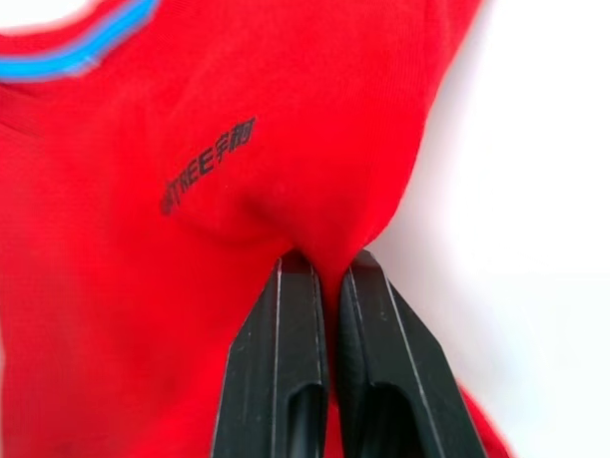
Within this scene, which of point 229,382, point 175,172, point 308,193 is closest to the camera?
point 229,382

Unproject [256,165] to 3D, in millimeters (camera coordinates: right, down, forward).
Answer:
(-12, -16, 99)

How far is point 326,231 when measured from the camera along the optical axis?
78 mm

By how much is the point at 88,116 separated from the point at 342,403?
15.5 cm

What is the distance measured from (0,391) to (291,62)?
170mm

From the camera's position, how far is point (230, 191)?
4.20 inches

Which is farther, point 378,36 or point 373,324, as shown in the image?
point 378,36

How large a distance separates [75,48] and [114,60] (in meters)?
0.021

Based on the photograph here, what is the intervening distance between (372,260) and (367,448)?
3.1 centimetres

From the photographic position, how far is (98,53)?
16.2cm

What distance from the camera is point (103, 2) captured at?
0.163m

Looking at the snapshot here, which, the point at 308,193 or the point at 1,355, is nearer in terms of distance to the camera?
the point at 308,193

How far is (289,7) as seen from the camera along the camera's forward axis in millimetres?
112

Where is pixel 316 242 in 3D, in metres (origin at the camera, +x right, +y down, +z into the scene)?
(0.002, 0.003, 0.077)

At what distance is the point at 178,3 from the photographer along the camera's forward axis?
15.1cm

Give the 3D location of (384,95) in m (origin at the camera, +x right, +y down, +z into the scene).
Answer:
(0.018, -0.031, 0.090)

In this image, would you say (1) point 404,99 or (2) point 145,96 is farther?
(2) point 145,96

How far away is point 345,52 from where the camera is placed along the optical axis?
0.097 meters

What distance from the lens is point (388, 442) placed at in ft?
0.203

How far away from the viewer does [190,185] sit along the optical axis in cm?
12.4

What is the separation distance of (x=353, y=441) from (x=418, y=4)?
9.9 cm

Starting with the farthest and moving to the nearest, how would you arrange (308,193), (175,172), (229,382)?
(175,172), (308,193), (229,382)

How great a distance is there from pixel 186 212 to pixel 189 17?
0.079 metres
